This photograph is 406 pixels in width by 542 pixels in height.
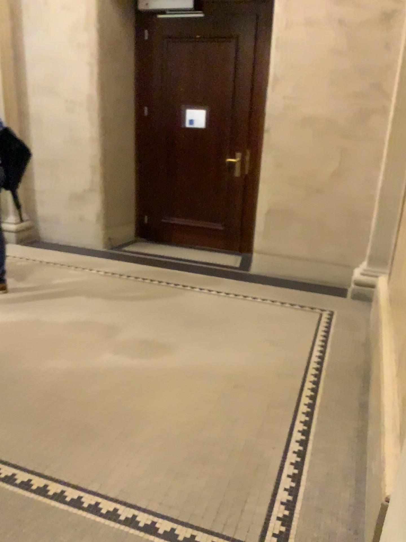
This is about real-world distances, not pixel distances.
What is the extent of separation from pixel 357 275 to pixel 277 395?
6.01 feet

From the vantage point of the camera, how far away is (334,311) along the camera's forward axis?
3699 mm

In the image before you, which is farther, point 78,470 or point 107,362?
point 107,362

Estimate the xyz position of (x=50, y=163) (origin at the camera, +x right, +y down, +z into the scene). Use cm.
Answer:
(-162, -112, 482)

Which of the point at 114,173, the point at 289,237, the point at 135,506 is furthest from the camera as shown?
the point at 114,173

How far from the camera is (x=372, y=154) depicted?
3.81 meters

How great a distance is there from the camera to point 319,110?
3.85m

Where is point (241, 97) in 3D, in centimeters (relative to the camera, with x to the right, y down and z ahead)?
(37, -173, 458)

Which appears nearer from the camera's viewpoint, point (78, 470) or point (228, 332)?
point (78, 470)

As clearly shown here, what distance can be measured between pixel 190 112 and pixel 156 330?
2632mm

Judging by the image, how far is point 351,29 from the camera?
3598mm

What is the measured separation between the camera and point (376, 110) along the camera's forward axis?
3.70m

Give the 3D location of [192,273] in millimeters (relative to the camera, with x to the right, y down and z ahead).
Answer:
(-110, 36, 4375)

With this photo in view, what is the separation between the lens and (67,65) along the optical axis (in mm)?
4469

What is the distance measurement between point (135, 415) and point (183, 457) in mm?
389

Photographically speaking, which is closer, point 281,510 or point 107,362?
point 281,510

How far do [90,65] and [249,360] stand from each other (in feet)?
10.8

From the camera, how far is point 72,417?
2277 millimetres

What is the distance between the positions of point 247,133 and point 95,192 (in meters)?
1.69

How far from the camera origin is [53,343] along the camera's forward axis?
9.78 feet

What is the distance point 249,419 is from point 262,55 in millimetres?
3287

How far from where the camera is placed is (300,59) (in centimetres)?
379

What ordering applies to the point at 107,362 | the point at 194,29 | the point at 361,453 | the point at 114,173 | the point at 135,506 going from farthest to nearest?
the point at 114,173
the point at 194,29
the point at 107,362
the point at 361,453
the point at 135,506
